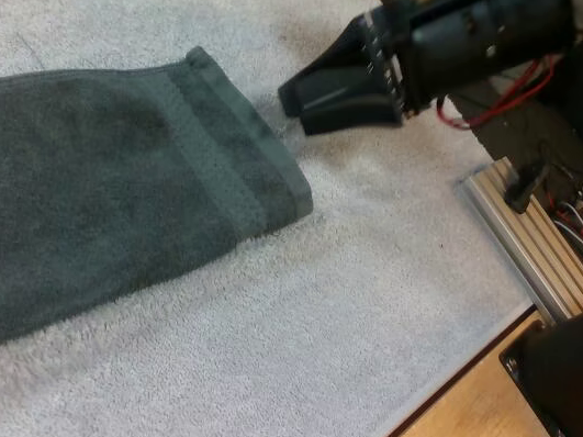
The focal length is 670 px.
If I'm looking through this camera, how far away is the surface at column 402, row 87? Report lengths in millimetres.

391 mm

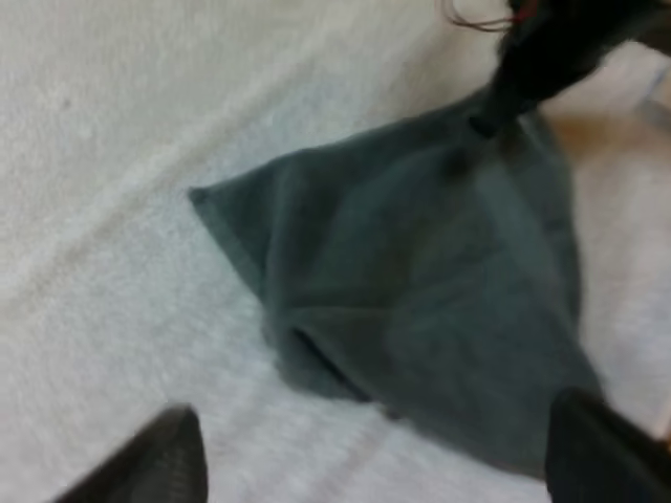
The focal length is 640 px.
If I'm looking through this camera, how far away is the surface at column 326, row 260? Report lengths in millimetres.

415 mm

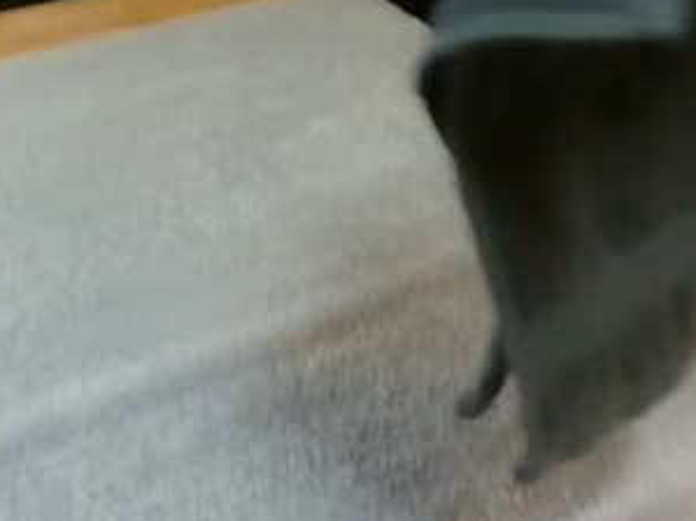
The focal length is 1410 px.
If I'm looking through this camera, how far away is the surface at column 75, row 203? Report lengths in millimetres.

680 mm

